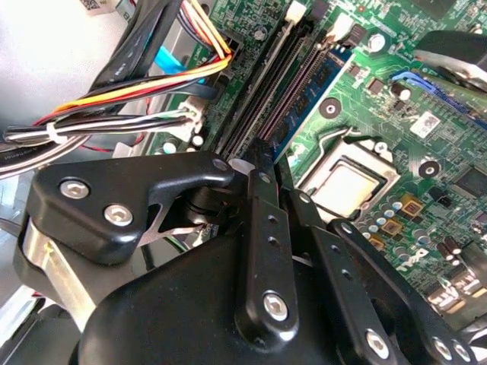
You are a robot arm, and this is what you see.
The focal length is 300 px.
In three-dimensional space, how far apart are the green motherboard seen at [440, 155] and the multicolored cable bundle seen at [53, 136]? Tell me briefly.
Approximately 20.5 cm.
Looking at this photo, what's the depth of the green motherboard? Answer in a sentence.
It's roughly 17.9 cm from the lens.
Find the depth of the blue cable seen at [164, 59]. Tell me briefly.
Somewhere near 12.6 cm.
